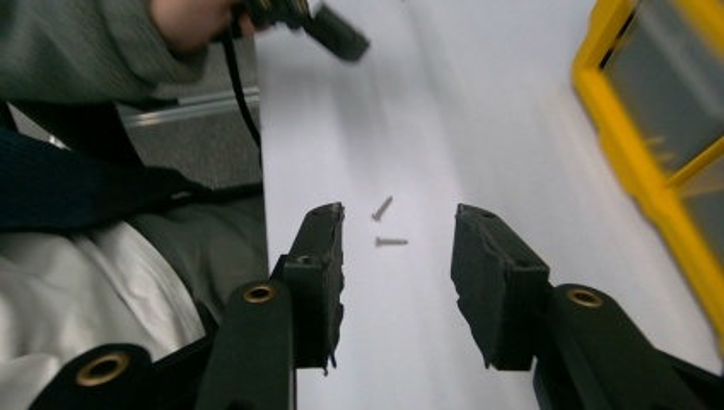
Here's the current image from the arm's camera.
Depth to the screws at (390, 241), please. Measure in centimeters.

~28.6cm

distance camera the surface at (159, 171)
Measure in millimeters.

~493mm

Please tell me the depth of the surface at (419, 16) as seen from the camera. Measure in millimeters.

~404mm

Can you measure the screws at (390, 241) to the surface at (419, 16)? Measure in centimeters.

~26.7cm

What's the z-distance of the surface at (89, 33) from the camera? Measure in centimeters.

~26.9cm

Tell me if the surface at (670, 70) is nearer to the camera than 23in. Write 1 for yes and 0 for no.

1

